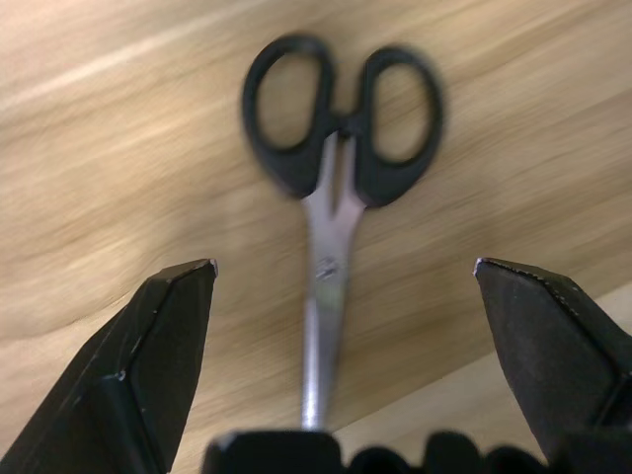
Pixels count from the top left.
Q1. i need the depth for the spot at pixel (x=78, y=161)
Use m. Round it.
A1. About 0.13 meters

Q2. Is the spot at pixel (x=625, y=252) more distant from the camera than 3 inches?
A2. Yes

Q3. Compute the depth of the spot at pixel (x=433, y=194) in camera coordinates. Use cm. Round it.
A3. About 12 centimeters

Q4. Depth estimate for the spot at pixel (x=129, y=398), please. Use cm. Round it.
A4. About 6 centimeters

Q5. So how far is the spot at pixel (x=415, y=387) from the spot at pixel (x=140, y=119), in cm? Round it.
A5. About 12 centimeters

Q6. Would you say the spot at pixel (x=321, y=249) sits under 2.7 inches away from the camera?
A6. No

